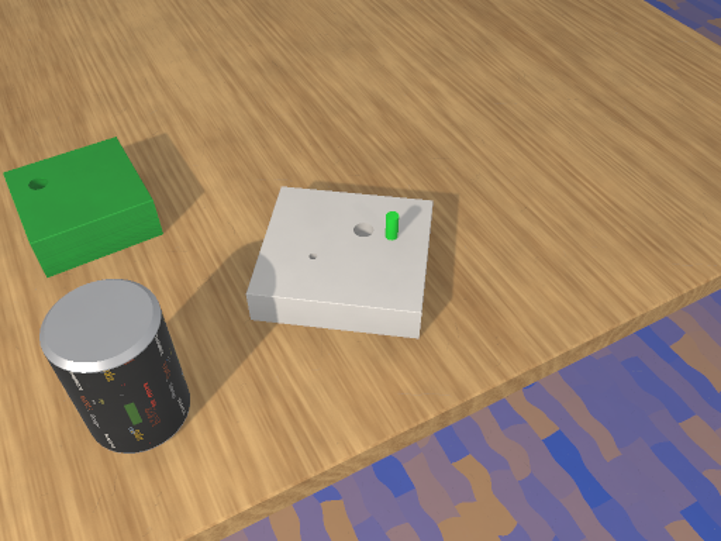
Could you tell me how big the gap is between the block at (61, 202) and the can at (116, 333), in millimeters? 132 millimetres.
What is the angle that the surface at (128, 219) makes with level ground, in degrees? 90°.
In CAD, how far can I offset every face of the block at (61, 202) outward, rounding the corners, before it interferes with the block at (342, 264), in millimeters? 104 millimetres.
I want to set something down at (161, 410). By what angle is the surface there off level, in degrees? 90°.
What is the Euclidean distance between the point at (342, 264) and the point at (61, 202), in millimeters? 256 millimetres.
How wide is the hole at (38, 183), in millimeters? 17 millimetres.
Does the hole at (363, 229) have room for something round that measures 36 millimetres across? No.
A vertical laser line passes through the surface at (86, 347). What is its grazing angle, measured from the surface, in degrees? 90°.
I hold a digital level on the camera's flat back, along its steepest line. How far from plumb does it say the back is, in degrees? 48°.
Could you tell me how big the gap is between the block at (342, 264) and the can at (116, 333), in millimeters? 75 millimetres.
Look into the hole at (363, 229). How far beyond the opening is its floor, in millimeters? 12 millimetres.
